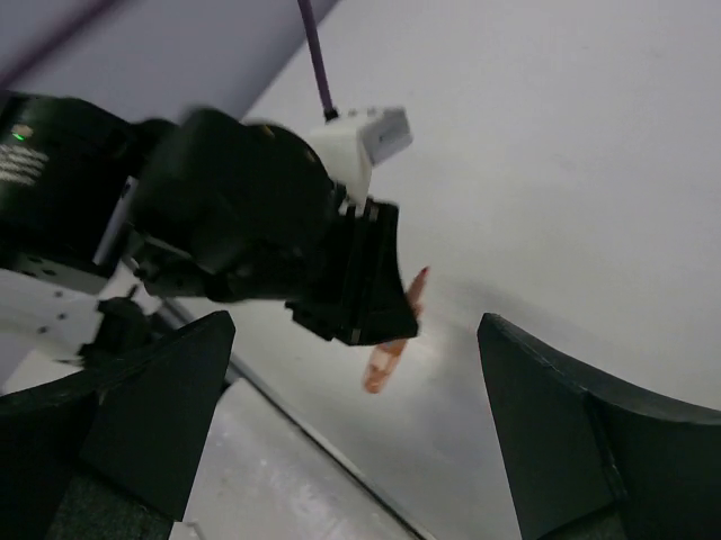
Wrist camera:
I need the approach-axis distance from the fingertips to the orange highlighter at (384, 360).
approx. 10.1 cm
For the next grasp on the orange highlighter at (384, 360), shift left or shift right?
right
